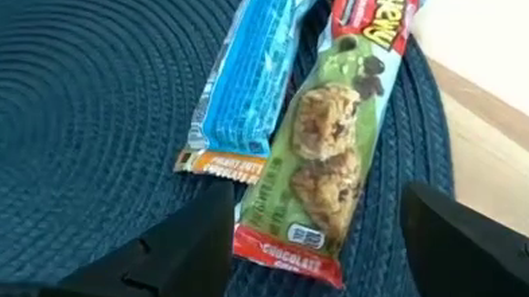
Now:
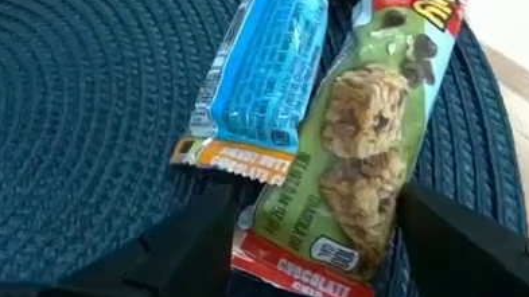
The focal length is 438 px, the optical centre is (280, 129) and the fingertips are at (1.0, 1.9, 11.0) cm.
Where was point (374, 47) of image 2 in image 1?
[331, 69]
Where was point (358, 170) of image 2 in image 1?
[321, 168]
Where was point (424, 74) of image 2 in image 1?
[374, 88]
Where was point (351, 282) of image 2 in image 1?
[321, 258]
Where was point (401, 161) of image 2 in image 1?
[356, 160]
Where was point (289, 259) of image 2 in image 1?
[271, 243]
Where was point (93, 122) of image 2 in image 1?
[110, 138]
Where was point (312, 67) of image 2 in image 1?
[281, 89]
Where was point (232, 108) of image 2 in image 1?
[218, 125]
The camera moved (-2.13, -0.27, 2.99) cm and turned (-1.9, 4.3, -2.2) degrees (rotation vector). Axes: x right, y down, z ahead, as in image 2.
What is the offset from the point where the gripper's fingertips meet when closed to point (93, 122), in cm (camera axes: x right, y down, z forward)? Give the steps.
Match in image 1: (110, 138)
Lens distortion: small
Corrected for the turn = (110, 138) rotated by (1.9, -4.3, 2.2) degrees = (71, 116)
Parallax in x = 71 − 93 = -22 px
Pixels from centre = 71 − 280 = -209 px
Depth = (focal length × move right − pixels from centre × move ahead) / parallax = (438 × (-2.13) − (-209) × 2.99) / (-22) = (-932.94 − (-624.91)) / (-22) = -308.03 / (-22) = 14.0 cm
Right of the camera = (x − centre x) × depth / focal length = (93 − 280) × 14.0 / 438 = -6.0 cm
Down from the camera = (y − centre y) × depth / focal length = (122 − 129) × 14.0 / 438 = -0.2 cm
Offset = (right, down, depth) − fingertips = (-6.0, -0.2, 14.0) − (1.0, 1.9, 11.0) = (-7.0, -2.1, 3.0) cm
Between the fingers? no
